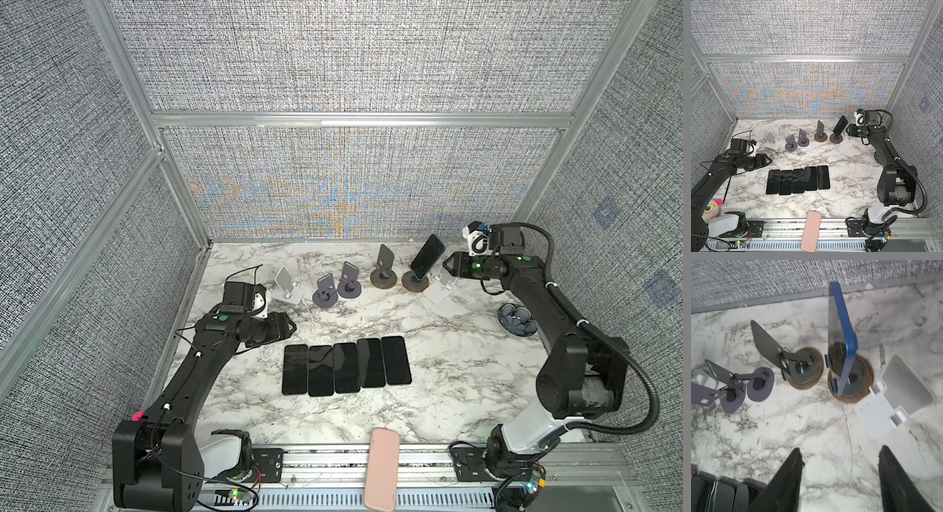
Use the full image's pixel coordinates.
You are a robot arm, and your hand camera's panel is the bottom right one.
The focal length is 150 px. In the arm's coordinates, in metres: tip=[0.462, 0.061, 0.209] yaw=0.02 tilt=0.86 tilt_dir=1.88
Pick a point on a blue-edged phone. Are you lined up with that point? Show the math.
Blue-edged phone: at (844, 337)
Where the gripper would land if lowered straight down: (869, 437)
Gap right in the picture ≈ 0.009 m, after correcting for the viewing angle (in raw pixels, the point is left of the landing spot)
Gap up in the picture ≈ 0.075 m
Picture right, in the arm's axes = (cos(yaw), sin(yaw)) = (cos(0.02), sin(0.02)) = (1.000, 0.020)
Picture up, in the arm's axes = (-sin(yaw), cos(yaw)) = (-0.020, 1.000)
Move = gap right × picture right + gap up × picture up = 0.009 × (1.000, 0.020) + 0.075 × (-0.020, 1.000) = (0.007, 0.075) m
Target = tip + move = (0.462, 0.061) + (0.007, 0.075) = (0.469, 0.136) m
Distance to move = √(0.007² + 0.075²) = 0.075 m
Lined up (within 0.02 m)? 0.075 ≥ 0.02, so no
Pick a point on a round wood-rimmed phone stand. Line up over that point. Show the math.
Round wood-rimmed phone stand: at (861, 395)
Where the gripper would land if lowered straight down: (869, 437)
Gap right in the picture ≈ -0.008 m
Gap up in the picture ≈ 0.068 m
Picture right, in the arm's axes = (cos(yaw), sin(yaw)) = (cos(0.02), sin(0.02)) = (1.000, 0.020)
Picture up, in the arm's axes = (-sin(yaw), cos(yaw)) = (-0.020, 1.000)
Move = gap right × picture right + gap up × picture up = -0.008 × (1.000, 0.020) + 0.068 × (-0.020, 1.000) = (-0.009, 0.068) m
Target = tip + move = (0.462, 0.061) + (-0.009, 0.068) = (0.453, 0.129) m
Distance to move = √((-0.009)² + 0.068²) = 0.069 m
Lined up before the move (within 0.02 m)? 0.069 ≥ 0.02, so no
